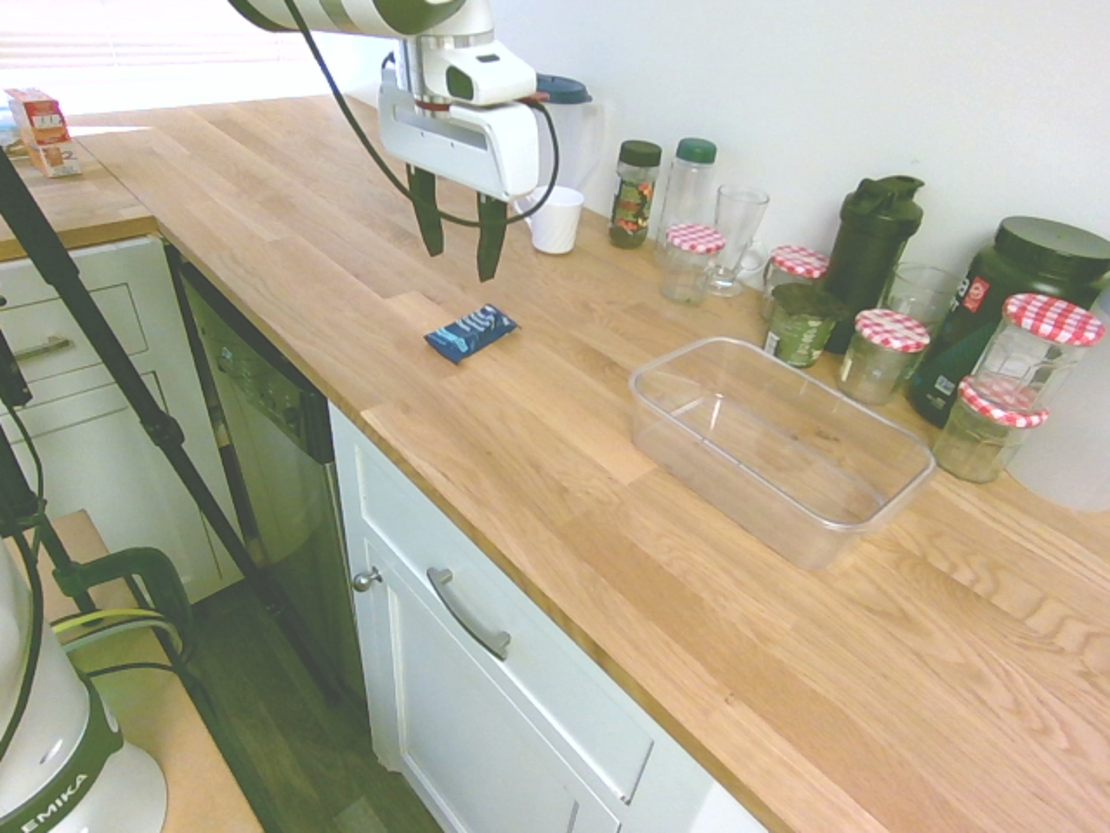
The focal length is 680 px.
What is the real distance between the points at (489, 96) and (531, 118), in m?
0.05
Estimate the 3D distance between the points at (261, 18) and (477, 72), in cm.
16.9
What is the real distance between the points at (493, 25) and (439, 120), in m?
0.09
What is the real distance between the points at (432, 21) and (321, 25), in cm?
8.9
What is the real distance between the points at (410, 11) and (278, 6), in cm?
11.0
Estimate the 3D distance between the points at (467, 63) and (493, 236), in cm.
15.7
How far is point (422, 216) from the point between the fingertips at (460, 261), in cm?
6.2
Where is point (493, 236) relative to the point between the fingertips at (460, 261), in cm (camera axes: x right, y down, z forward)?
4.1, -1.1, -5.7
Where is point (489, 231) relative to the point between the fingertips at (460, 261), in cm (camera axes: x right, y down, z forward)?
3.8, -1.4, -6.5
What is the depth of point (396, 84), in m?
0.65
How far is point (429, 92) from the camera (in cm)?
58.6
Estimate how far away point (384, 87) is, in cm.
66.5
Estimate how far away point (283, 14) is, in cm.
51.1
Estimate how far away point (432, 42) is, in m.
0.56
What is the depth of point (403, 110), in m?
0.66
